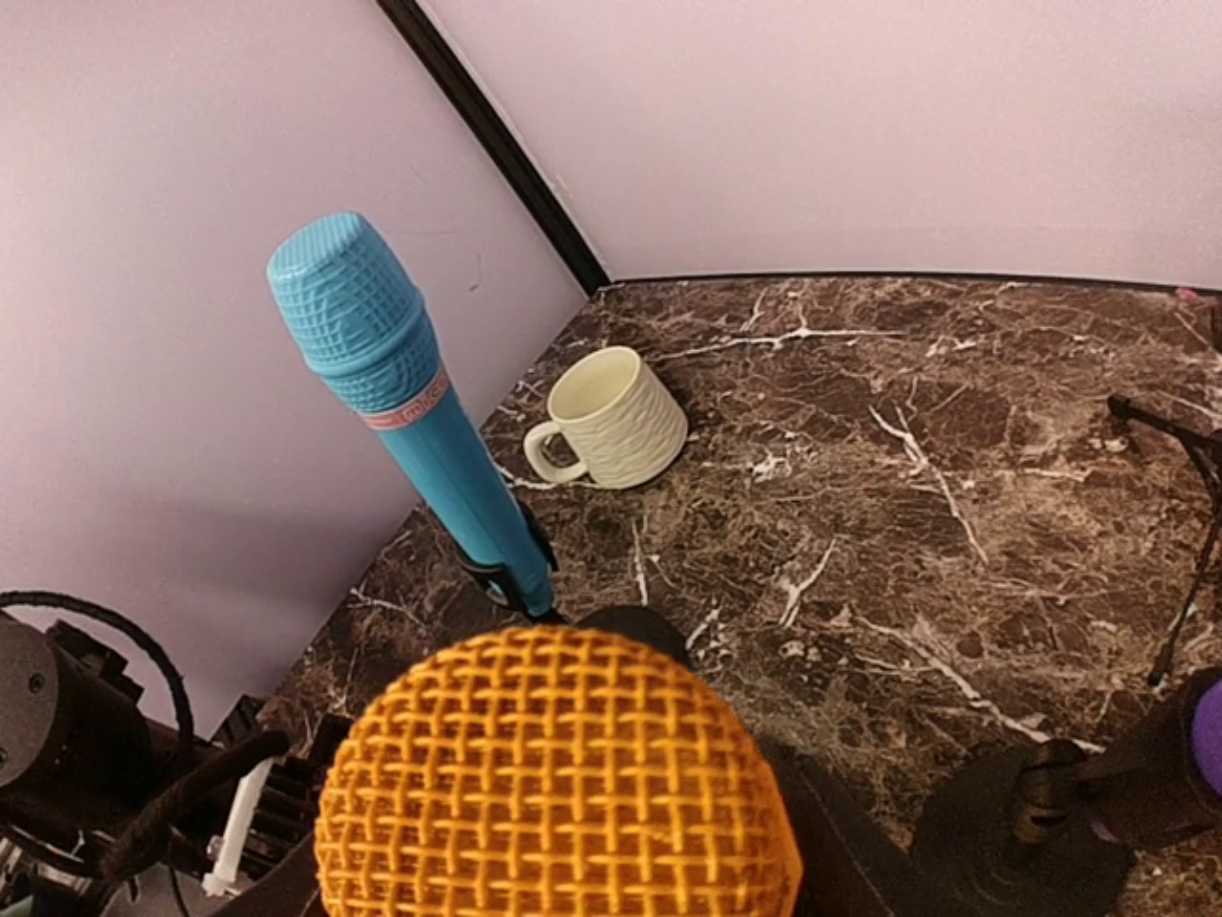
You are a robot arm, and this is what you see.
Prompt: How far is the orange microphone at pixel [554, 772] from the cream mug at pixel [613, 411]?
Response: ~17.8 in

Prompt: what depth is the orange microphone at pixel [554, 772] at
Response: ~2.7 in

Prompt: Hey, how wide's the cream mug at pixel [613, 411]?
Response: ~5.4 in

